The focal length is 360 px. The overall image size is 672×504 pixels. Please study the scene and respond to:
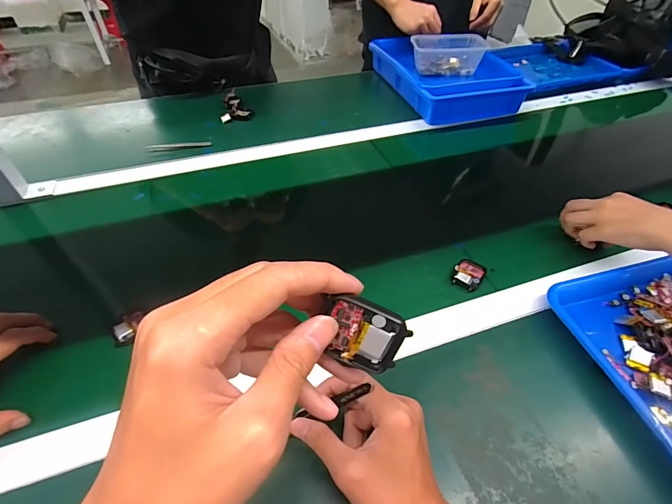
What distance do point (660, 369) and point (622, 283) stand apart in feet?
0.37

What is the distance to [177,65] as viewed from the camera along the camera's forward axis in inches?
30.97

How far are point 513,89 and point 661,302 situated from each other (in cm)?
50.6

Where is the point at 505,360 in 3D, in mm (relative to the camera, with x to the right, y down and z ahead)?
(189, 121, 406)

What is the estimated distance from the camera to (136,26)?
0.77 meters

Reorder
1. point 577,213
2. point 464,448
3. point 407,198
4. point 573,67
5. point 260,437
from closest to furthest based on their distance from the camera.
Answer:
1. point 260,437
2. point 464,448
3. point 577,213
4. point 573,67
5. point 407,198

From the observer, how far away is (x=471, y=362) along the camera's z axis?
40.1 centimetres

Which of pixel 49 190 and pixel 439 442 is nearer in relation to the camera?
pixel 439 442

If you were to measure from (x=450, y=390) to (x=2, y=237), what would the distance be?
69.7cm

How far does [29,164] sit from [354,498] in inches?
30.52

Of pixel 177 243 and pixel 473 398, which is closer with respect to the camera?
pixel 473 398

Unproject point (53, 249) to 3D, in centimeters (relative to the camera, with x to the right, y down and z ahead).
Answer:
(-48.8, -0.4, 63.0)

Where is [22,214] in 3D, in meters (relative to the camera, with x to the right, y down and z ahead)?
(-0.499, -0.059, 0.578)

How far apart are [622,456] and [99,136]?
92.1cm

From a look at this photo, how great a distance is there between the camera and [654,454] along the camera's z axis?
33.6 centimetres

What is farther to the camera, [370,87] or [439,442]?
[370,87]

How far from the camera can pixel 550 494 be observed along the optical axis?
0.32 m

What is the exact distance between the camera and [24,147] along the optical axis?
67.6cm

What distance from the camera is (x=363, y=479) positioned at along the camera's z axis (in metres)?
0.26

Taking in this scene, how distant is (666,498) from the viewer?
0.32 meters

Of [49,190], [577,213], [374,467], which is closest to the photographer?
[374,467]

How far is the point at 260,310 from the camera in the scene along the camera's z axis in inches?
5.88

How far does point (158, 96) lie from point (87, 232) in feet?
1.27
